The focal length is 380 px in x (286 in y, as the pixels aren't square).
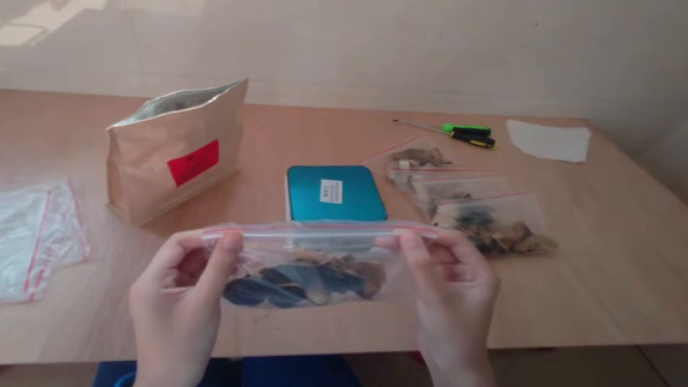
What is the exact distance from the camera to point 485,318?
30.2 cm

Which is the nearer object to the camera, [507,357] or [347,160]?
[347,160]

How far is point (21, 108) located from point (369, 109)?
0.631m

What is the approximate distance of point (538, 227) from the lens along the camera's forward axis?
0.581 meters

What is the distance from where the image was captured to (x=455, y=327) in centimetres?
29.3

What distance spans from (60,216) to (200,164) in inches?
7.61

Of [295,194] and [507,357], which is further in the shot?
[507,357]

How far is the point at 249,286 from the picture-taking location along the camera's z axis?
30.6cm

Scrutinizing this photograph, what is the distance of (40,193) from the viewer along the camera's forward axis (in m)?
0.480

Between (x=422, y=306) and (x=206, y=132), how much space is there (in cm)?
29.2

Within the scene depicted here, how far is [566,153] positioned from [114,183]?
747 mm

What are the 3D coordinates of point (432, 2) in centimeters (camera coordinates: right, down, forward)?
(14.4, -39.8, 54.1)

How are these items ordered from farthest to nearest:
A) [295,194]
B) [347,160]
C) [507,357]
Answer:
[507,357]
[347,160]
[295,194]

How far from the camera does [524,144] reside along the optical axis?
2.477ft

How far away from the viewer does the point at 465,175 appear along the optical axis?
63.2cm

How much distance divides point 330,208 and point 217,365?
272mm

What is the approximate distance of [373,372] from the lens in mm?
577

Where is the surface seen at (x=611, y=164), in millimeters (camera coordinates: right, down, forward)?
(486, -76, 742)

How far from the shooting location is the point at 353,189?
0.564m

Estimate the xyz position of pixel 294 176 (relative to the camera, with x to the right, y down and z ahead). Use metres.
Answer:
(-0.073, -0.034, 0.560)

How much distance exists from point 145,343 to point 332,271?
0.129 metres

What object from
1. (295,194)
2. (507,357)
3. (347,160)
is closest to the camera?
(295,194)

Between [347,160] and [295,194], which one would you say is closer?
[295,194]
